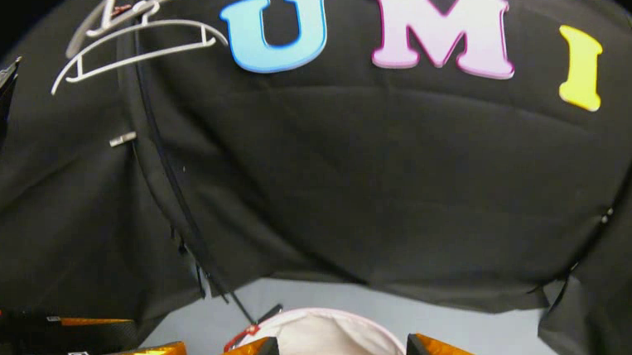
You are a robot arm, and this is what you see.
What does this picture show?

Colorful letters are set against a hanging black cloth, with a pale rounded object and orange gripper parts at the bottom edge.

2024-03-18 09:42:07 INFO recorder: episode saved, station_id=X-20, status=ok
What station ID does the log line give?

X-20

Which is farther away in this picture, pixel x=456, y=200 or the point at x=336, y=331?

pixel x=456, y=200

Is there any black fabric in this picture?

Yes, there is.

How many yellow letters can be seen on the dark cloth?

There is one yellow letter.

